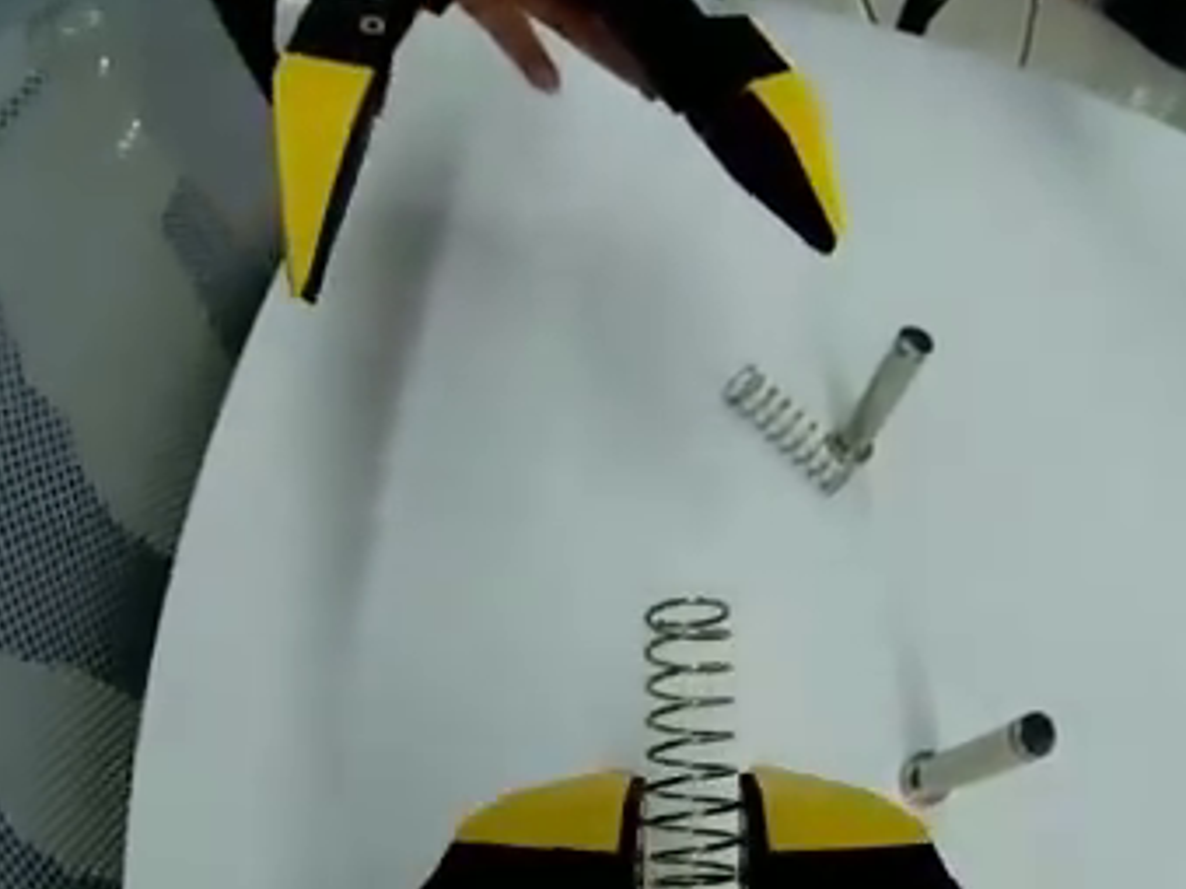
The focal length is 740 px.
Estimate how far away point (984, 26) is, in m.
2.838
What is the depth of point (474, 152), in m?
0.321
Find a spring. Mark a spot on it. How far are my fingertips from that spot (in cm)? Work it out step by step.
Where the fingertips would meet: pixel (688, 794), depth ≈ 12.5 cm
Spring: pixel (788, 428), depth ≈ 25.2 cm
Forward = object depth − fingertip depth = 25.2 − 12.5 = 12.7 cm
Right of the fingertips ≈ 3.8 cm
Down from the fingertips ≈ -7.1 cm
Straight-line distance = √(forward² + right² + down²) = √(12.7² + 3.8² + (-7.1)²) = 15.0 cm
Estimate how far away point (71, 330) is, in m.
0.184
